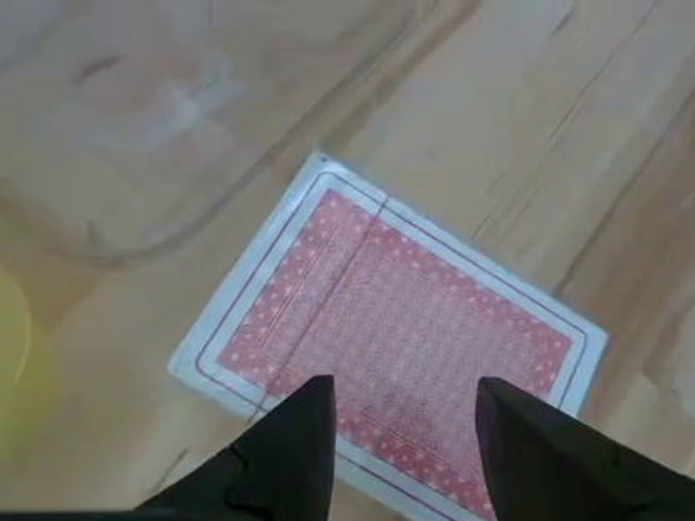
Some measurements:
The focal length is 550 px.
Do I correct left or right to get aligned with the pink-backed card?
The answer is left.

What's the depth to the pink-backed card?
About 15.2 cm.

